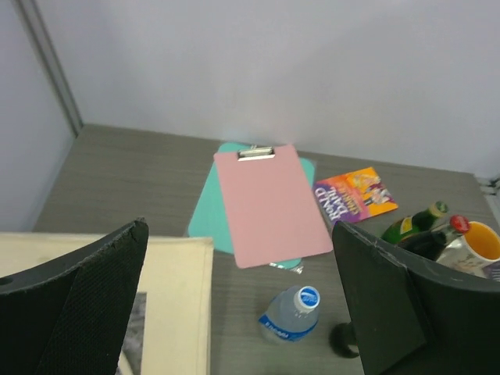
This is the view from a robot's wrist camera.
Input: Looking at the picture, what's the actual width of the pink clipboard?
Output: 0.215 metres
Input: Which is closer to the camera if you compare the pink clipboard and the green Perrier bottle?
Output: the green Perrier bottle
